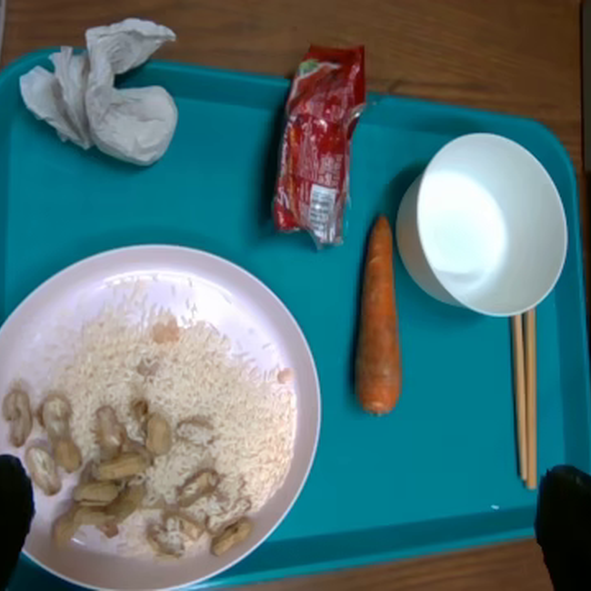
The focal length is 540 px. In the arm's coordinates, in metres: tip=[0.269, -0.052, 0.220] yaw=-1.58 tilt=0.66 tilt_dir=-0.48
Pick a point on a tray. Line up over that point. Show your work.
Tray: pixel (412, 491)
Spot straight below the gripper: (154, 399)
Gap right in the image ≈ 0.174 m
Gap up in the image ≈ -0.064 m
Image right, in the arm's axes = (cos(yaw), sin(yaw)) = (cos(-1.58), sin(-1.58)) = (-0.009, -1.000)
Image up, in the arm's axes = (-sin(yaw), cos(yaw)) = (1.000, -0.009)
Move = gap right * image right + gap up * image up = 0.174 * (-0.009, -1.000) + (-0.064) * (1.000, -0.009) = (-0.066, -0.173) m
Goal = tip + move = (0.269, -0.052) + (-0.066, -0.173) = (0.203, -0.225) m
Distance to move = sqrt((-0.066)^2 + (-0.173)^2) = 0.185 m
Lined up already (within 0.02 m)? 0.185 >= 0.02, so no
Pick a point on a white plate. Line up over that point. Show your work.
White plate: pixel (187, 278)
Spot straight below the gripper: (154, 399)
Gap right in the image ≈ 0.016 m
Gap up in the image ≈ 0.069 m
Image right, in the arm's axes = (cos(yaw), sin(yaw)) = (cos(-1.58), sin(-1.58)) = (-0.009, -1.000)
Image up, in the arm's axes = (-sin(yaw), cos(yaw)) = (1.000, -0.009)
Move = gap right * image right + gap up * image up = 0.016 * (-0.009, -1.000) + 0.069 * (1.000, -0.009) = (0.069, -0.017) m
Goal = tip + move = (0.269, -0.052) + (0.069, -0.017) = (0.338, -0.069) m
Distance to move = sqrt(0.069^2 + (-0.017)^2) = 0.071 m
Lined up already (within 0.02 m)? 0.071 >= 0.02, so no
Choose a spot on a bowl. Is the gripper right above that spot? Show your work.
Bowl: pixel (483, 230)
Spot straight below the gripper: (154, 399)
Gap right in the image ≈ 0.225 m
Gap up in the image ≈ 0.117 m
Image right, in the arm's axes = (cos(yaw), sin(yaw)) = (cos(-1.58), sin(-1.58)) = (-0.009, -1.000)
Image up, in the arm's axes = (-sin(yaw), cos(yaw)) = (1.000, -0.009)
Move = gap right * image right + gap up * image up = 0.225 * (-0.009, -1.000) + 0.117 * (1.000, -0.009) = (0.115, -0.226) m
Goal = tip + move = (0.269, -0.052) + (0.115, -0.226) = (0.384, -0.278) m
Distance to move = sqrt(0.115^2 + (-0.226)^2) = 0.254 m
Lined up (within 0.02 m)? 0.254 >= 0.02, so no
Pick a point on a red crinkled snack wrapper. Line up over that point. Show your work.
Red crinkled snack wrapper: pixel (325, 97)
Spot straight below the gripper: (154, 399)
Gap right in the image ≈ 0.098 m
Gap up in the image ≈ 0.190 m
Image right, in the arm's axes = (cos(yaw), sin(yaw)) = (cos(-1.58), sin(-1.58)) = (-0.009, -1.000)
Image up, in the arm's axes = (-sin(yaw), cos(yaw)) = (1.000, -0.009)
Move = gap right * image right + gap up * image up = 0.098 * (-0.009, -1.000) + 0.190 * (1.000, -0.009) = (0.189, -0.100) m
Goal = tip + move = (0.269, -0.052) + (0.189, -0.100) = (0.458, -0.152) m
Distance to move = sqrt(0.189^2 + (-0.100)^2) = 0.214 m
Lined up already (within 0.02 m)? 0.214 >= 0.02, so no
